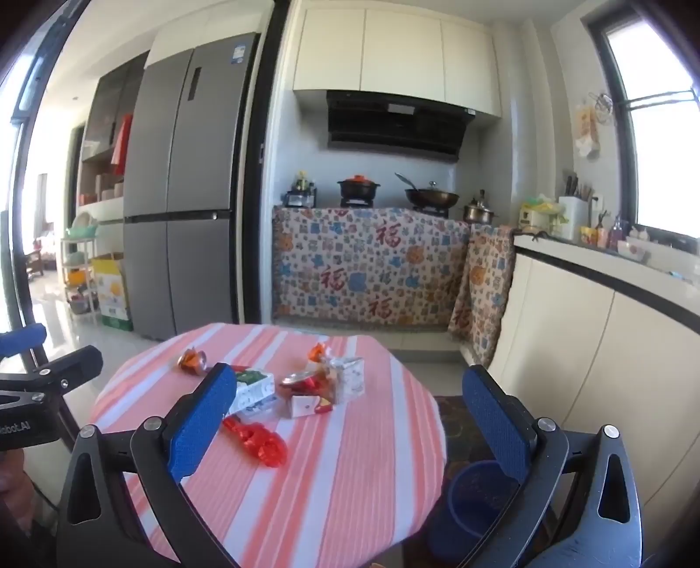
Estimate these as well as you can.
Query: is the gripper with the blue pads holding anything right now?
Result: no, its jaws are open and there's nothing between them.
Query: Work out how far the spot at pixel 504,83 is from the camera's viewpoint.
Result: Around 41.3 in.
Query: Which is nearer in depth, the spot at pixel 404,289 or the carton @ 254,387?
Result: The carton @ 254,387 is in front.
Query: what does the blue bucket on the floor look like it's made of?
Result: plastic
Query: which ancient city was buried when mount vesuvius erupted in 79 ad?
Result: pompeii was buried by the eruption, along with nearby towns like herculaneum.
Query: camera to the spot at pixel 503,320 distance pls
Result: 37.8 in.
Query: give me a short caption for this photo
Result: robot gripper facing a cluttered kitchen table
